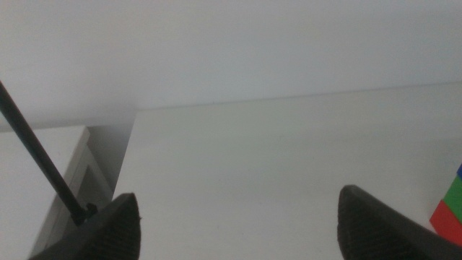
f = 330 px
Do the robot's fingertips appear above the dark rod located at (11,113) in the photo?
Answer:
no
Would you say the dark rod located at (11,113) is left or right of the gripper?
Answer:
left
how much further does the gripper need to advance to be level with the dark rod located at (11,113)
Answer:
approximately 0.287 m
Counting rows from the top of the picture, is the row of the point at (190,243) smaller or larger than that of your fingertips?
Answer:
larger
